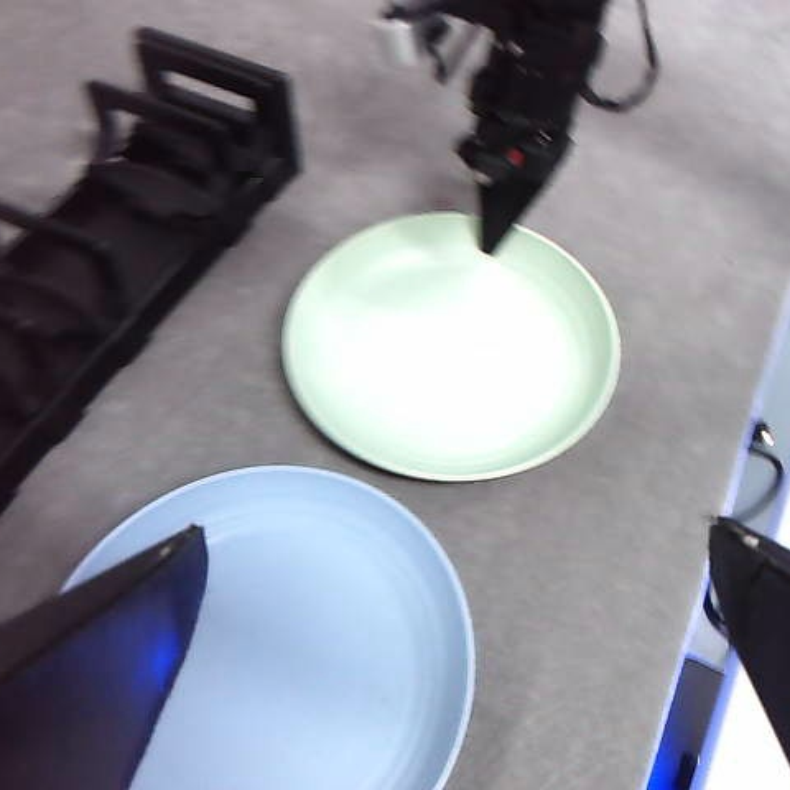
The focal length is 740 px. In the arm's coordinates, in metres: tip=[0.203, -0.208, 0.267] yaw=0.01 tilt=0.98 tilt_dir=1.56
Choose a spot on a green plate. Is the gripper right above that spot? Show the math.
Green plate: pixel (448, 353)
Where the gripper would land: (452, 786)
Error right in the image ~ -0.003 m
Error up in the image ~ 0.241 m
Image right, in the arm's axes = (cos(yaw), sin(yaw)) = (cos(0.01), sin(0.01)) = (1.000, 0.010)
Image up, in the arm's axes = (-sin(yaw), cos(yaw)) = (-0.010, 1.000)
Move = error right * image right + error up * image up = -0.003 * (1.000, 0.010) + 0.241 * (-0.010, 1.000) = (-0.005, 0.241) m
Target = tip + move = (0.203, -0.208) + (-0.005, 0.241) = (0.198, 0.033) m
Distance to move = sqrt((-0.005)**2 + 0.241**2) = 0.241 m
Lined up (within 0.02 m)? 0.241 >= 0.02, so no
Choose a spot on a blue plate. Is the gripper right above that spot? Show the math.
Blue plate: pixel (308, 626)
Where the gripper would land: (452, 786)
Error right in the image ~ -0.071 m
Error up in the image ~ 0.070 m
Image right, in the arm's axes = (cos(yaw), sin(yaw)) = (cos(0.01), sin(0.01)) = (1.000, 0.010)
Image up, in the arm's axes = (-sin(yaw), cos(yaw)) = (-0.010, 1.000)
Move = error right * image right + error up * image up = -0.071 * (1.000, 0.010) + 0.070 * (-0.010, 1.000) = (-0.072, 0.069) m
Target = tip + move = (0.203, -0.208) + (-0.072, 0.069) = (0.131, -0.139) m
Distance to move = sqrt((-0.072)**2 + 0.069**2) = 0.100 m
Lined up (within 0.02 m)? 0.100 >= 0.02, so no
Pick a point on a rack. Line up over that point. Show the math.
Rack: pixel (71, 297)
Where the gripper would land: (452, 786)
Error right in the image ~ -0.227 m
Error up in the image ~ 0.257 m
Image right, in the arm's axes = (cos(yaw), sin(yaw)) = (cos(0.01), sin(0.01)) = (1.000, 0.010)
Image up, in the arm's axes = (-sin(yaw), cos(yaw)) = (-0.010, 1.000)
Move = error right * image right + error up * image up = -0.227 * (1.000, 0.010) + 0.257 * (-0.010, 1.000) = (-0.230, 0.255) m
Target = tip + move = (0.203, -0.208) + (-0.230, 0.255) = (-0.027, 0.047) m
Distance to move = sqrt((-0.230)**2 + 0.255**2) = 0.343 m
Lined up to begin with (within 0.02 m)? 0.343 >= 0.02, so no
